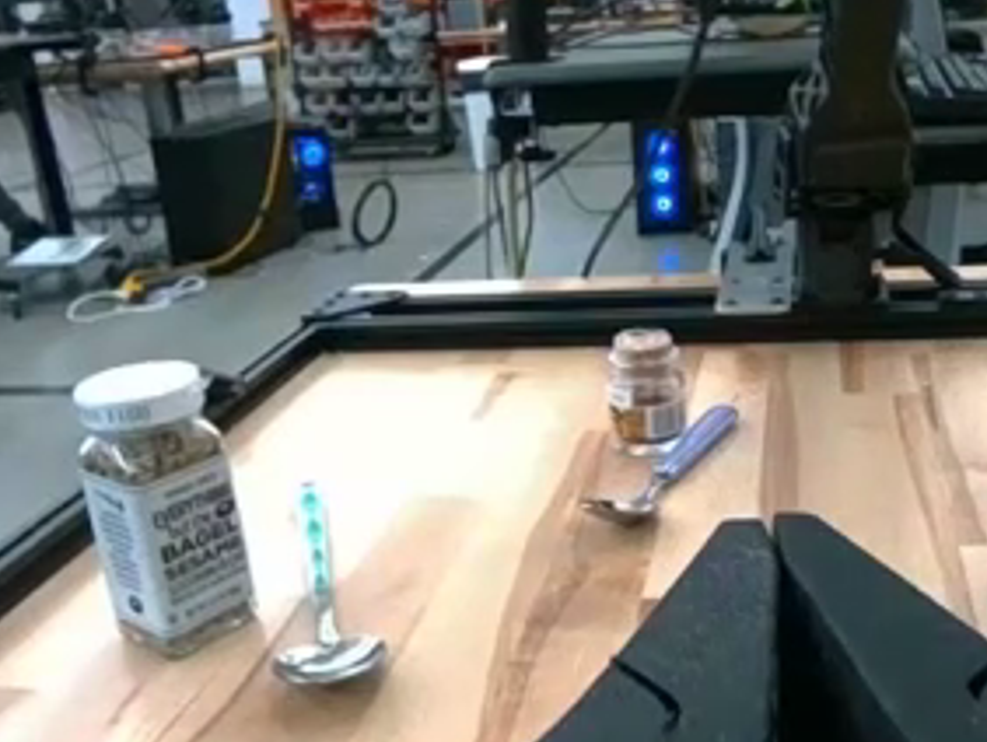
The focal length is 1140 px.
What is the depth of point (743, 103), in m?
1.079
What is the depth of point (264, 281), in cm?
432.7
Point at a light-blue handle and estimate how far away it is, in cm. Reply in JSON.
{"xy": [715, 421], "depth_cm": 61.7}
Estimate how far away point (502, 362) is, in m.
0.759
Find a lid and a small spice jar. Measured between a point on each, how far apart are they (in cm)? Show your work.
Lid: pixel (148, 393), depth ≈ 42.2 cm
Small spice jar: pixel (155, 463), depth ≈ 42.7 cm
Gap across the image ≈ 2.7 cm
Depth gap = 42.7 - 42.2 = 0.5 cm
Total distance = √(gap across the image² + depth gap²) = √(2.7² + 0.5²) = 2.7 cm
